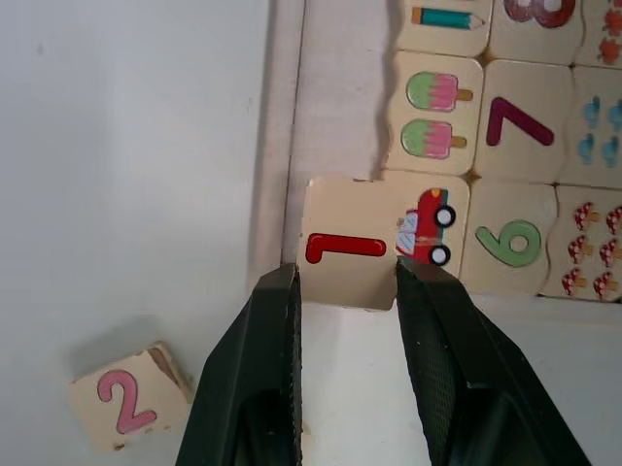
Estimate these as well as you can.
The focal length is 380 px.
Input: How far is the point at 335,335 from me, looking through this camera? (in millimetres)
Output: about 125 millimetres
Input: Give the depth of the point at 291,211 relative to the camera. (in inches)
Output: about 4.6 inches
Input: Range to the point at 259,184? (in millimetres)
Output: about 118 millimetres
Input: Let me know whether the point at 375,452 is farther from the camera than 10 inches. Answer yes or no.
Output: no
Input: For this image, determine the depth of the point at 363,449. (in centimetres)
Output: about 13.1 centimetres
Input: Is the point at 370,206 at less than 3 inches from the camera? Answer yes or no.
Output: no
